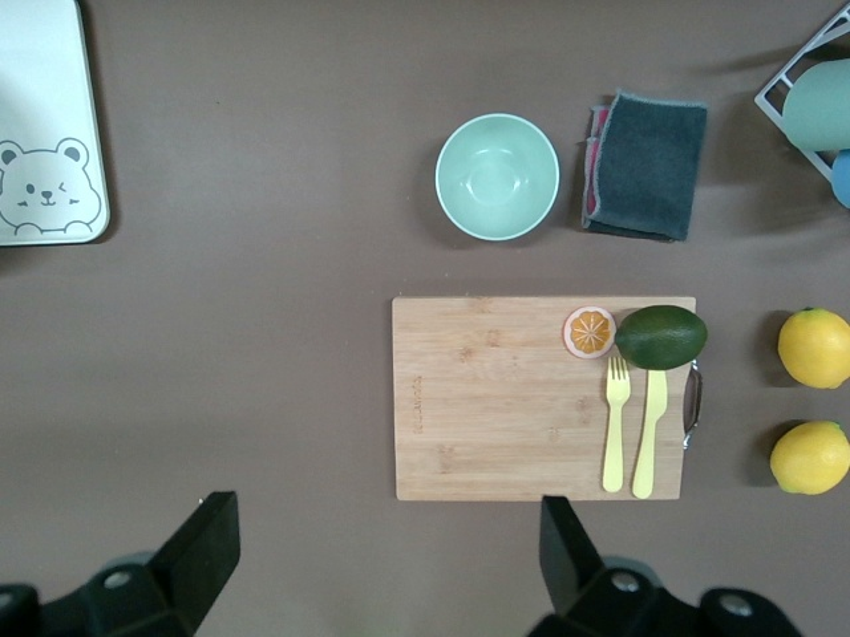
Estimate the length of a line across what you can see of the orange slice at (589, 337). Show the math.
Actual size ≈ 5.5 cm
Opposite edges: (589, 307), (589, 357)
Size in pixels = 357 - 307 = 50 px
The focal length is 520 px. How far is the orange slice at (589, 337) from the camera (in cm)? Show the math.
Distance = focal length * actual size / size in pixels = 520 * 5.5 / 50 = 57.2 cm
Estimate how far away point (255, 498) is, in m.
0.619
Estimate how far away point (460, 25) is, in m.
0.526
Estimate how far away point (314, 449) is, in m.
0.606
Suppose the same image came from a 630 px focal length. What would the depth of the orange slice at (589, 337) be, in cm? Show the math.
Distance = focal length * actual size / size in pixels = 630 * 5.5 / 50 = 69.3 cm
